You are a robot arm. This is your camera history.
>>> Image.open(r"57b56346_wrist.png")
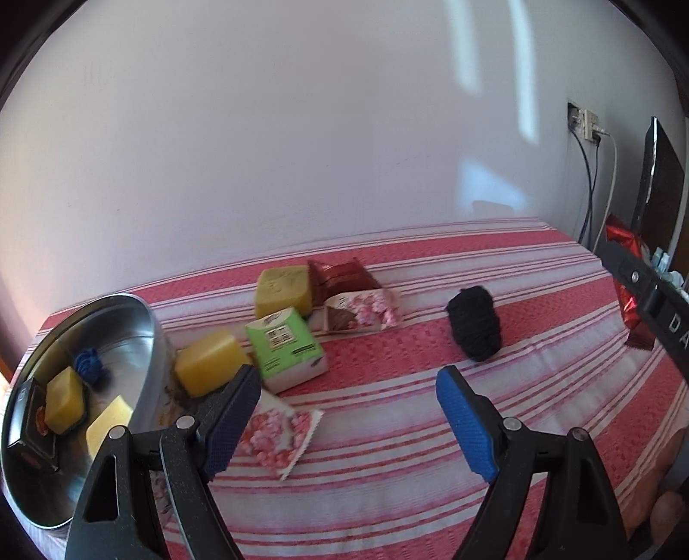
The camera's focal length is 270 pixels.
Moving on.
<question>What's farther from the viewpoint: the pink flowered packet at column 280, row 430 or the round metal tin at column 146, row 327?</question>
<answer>the round metal tin</answer>
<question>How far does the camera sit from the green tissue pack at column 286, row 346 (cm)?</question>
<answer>19.7 centimeters</answer>
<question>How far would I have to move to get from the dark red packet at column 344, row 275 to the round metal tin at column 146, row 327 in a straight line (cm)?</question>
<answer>22.3 centimeters</answer>
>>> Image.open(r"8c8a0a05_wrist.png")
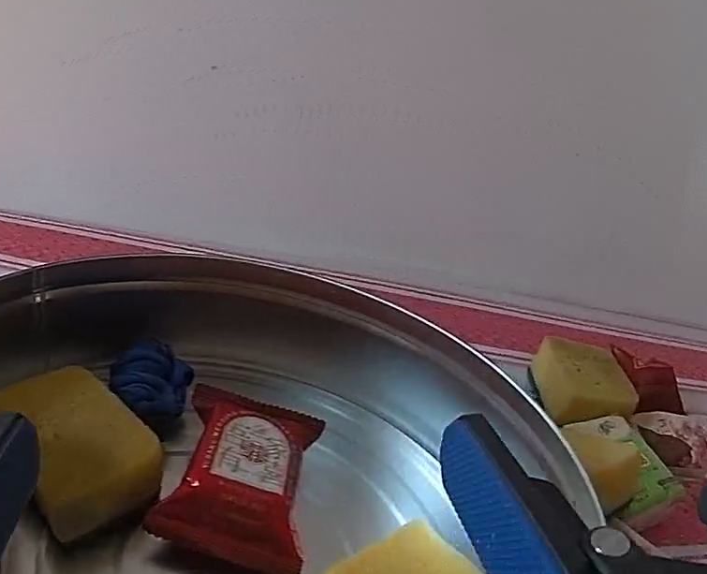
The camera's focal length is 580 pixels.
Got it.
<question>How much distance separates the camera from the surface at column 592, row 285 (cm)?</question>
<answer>49.3 centimeters</answer>
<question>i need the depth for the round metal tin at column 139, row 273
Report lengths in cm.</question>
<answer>27.1 centimeters</answer>
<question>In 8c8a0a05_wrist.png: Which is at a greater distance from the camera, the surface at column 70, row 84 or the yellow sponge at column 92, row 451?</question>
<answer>the surface at column 70, row 84</answer>
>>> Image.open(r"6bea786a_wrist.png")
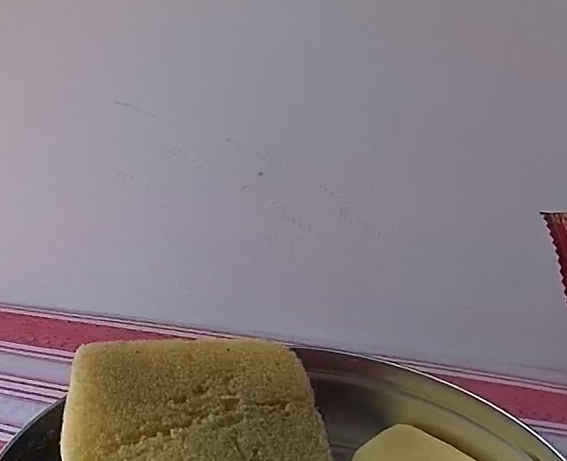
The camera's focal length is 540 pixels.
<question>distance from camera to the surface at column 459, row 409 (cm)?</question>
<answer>27.7 centimeters</answer>
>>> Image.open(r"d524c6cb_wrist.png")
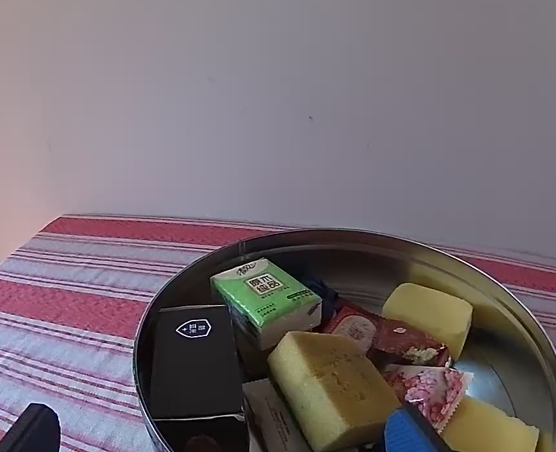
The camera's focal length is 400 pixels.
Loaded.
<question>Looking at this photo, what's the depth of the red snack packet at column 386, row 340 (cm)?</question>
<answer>25.2 centimeters</answer>
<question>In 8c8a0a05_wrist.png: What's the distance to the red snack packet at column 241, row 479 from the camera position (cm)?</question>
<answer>20.6 centimeters</answer>
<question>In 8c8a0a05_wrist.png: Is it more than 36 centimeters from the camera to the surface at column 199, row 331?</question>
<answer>no</answer>
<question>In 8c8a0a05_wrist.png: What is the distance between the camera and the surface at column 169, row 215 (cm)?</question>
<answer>43.6 centimeters</answer>
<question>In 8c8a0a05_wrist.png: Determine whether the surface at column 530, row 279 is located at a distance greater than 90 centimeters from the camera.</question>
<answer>no</answer>
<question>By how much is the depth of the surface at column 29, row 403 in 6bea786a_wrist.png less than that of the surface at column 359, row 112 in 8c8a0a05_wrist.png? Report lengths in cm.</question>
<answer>8.7 centimeters</answer>
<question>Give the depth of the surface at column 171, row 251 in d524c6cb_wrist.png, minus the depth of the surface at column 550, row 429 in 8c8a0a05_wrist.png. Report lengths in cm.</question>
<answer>23.0 centimeters</answer>
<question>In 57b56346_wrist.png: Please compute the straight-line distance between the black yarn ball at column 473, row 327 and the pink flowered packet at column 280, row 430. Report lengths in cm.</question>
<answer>16.1 centimeters</answer>
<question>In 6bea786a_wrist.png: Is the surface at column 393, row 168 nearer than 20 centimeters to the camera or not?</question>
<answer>no</answer>
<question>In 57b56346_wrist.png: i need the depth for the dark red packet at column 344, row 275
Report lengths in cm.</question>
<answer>27.6 centimeters</answer>
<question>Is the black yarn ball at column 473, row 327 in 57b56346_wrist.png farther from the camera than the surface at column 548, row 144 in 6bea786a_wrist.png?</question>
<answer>no</answer>
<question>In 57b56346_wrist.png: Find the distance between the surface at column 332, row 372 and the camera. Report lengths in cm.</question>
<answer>20.7 centimeters</answer>
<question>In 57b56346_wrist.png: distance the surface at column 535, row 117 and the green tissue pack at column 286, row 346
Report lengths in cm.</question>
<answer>59.3 centimeters</answer>
